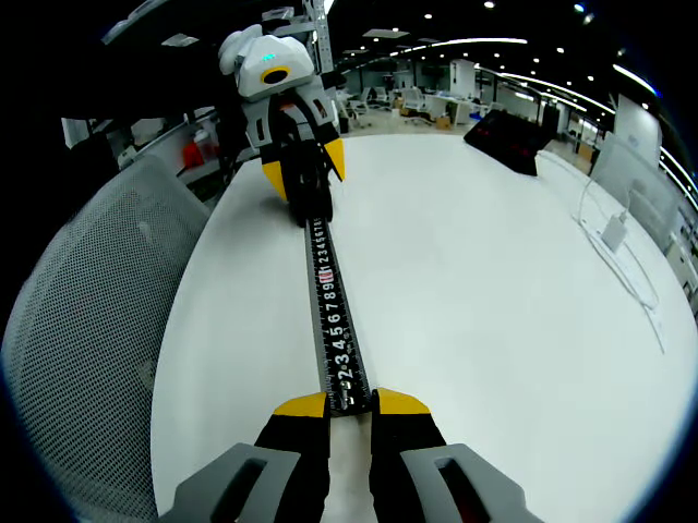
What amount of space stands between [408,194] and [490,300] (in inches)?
6.89

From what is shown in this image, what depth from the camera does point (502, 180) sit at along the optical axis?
313 millimetres

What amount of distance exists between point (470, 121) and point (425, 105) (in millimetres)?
962

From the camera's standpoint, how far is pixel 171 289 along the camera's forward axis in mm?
224

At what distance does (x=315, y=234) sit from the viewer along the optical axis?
22.0cm

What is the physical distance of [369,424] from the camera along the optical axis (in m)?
0.113

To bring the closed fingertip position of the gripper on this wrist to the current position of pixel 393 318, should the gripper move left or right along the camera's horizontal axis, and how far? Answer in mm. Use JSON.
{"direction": "right", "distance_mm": 26}

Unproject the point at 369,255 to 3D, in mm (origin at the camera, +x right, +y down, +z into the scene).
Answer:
(16, -20, 207)

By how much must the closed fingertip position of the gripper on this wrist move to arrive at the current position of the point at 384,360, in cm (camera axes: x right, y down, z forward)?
(1.7, -0.9, 1.6)

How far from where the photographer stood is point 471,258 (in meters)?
0.195

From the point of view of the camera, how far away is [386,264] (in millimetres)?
198

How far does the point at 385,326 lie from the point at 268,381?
0.292 ft

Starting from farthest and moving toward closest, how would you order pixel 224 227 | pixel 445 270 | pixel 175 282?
1. pixel 224 227
2. pixel 175 282
3. pixel 445 270

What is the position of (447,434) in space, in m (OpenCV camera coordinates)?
(0.056, 0.091, 0.103)

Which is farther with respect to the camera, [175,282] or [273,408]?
[175,282]

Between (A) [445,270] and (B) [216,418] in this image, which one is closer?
(B) [216,418]

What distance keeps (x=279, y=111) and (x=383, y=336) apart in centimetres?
26.4

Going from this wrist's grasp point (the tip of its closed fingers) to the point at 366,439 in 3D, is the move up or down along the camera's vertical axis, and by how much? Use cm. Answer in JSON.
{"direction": "down", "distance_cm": 2.9}

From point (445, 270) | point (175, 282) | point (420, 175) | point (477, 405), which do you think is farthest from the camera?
point (420, 175)

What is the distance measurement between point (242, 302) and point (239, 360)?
5.5 cm

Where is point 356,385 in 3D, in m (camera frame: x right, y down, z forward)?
(0.003, 0.060, 0.119)

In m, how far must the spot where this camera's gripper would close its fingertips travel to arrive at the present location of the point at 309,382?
0.032

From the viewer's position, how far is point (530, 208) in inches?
9.95

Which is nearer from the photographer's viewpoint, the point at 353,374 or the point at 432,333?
the point at 353,374

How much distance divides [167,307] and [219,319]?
0.111m

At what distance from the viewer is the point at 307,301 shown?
0.586 ft

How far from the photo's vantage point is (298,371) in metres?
0.140
